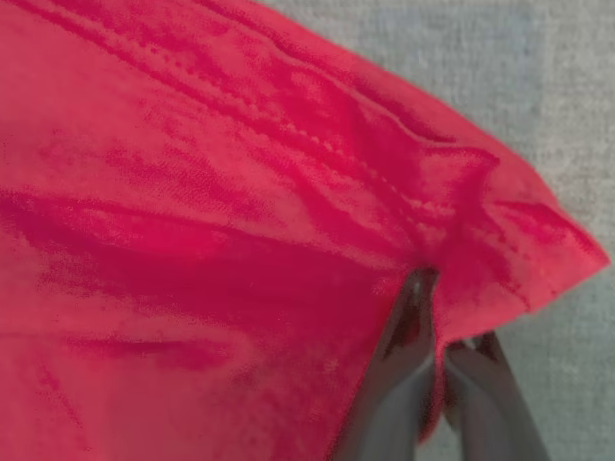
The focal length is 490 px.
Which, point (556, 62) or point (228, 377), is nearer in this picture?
point (556, 62)

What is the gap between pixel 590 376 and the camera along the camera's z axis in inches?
3.48

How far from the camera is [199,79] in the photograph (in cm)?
9.0

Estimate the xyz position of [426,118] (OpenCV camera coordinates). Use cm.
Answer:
(2.0, -1.9, 8.2)

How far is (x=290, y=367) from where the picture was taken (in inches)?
3.96

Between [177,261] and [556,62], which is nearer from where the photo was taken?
[556,62]

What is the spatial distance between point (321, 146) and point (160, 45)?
3.2 cm

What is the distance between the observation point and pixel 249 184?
0.298 ft

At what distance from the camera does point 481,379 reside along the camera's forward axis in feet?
0.22

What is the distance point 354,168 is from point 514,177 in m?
0.03

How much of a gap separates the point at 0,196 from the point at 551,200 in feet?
0.34

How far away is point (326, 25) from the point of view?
0.289ft

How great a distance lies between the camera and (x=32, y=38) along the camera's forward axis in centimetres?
9.6

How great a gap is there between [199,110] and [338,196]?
1.11 inches

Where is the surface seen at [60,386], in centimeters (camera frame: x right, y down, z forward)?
(-5.1, 3.3, 11.5)

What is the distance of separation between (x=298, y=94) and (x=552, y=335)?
6.6 cm

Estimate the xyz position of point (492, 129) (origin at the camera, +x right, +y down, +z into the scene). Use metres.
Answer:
(0.033, -0.018, 0.083)

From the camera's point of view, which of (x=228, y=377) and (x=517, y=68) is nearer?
(x=517, y=68)

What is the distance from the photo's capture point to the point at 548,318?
3.46 inches

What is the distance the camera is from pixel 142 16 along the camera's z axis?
90 millimetres
